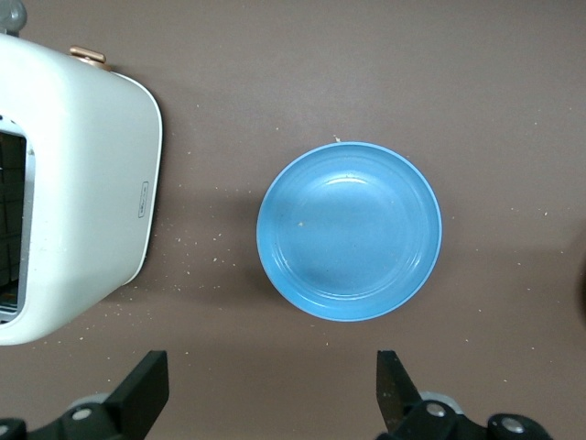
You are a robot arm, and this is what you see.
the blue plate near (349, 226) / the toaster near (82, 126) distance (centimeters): 27
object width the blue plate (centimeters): 20
